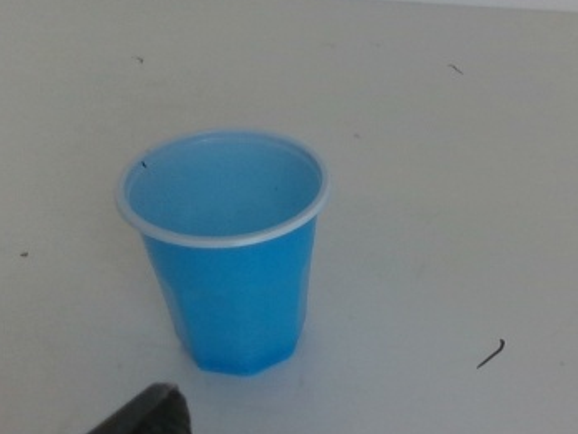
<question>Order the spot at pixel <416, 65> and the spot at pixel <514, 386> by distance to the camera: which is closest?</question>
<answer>the spot at pixel <514, 386></answer>
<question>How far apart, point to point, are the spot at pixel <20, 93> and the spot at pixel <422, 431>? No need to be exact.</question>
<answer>approximately 13 in</answer>
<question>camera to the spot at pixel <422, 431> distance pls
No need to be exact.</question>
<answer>approximately 11 in</answer>
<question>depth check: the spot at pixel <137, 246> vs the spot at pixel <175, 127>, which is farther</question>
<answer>the spot at pixel <175, 127></answer>
